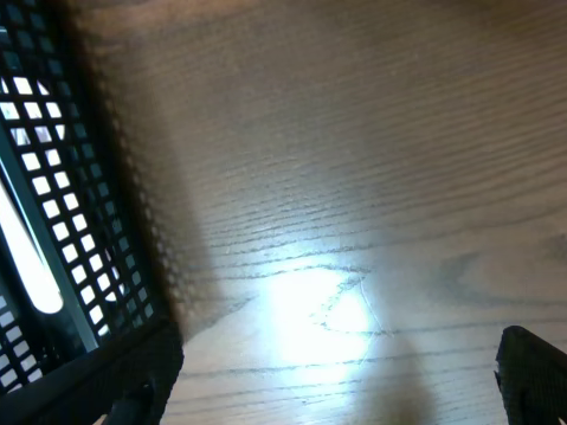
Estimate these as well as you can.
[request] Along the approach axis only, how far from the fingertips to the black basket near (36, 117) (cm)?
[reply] Around 12.2cm to go.
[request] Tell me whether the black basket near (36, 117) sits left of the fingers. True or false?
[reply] True.
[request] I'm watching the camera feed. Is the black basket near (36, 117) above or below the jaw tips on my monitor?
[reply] In the frame, the black basket near (36, 117) is above the jaw tips.
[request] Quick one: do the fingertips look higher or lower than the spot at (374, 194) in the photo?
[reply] In the photo, the fingertips appear lower than the spot at (374, 194).
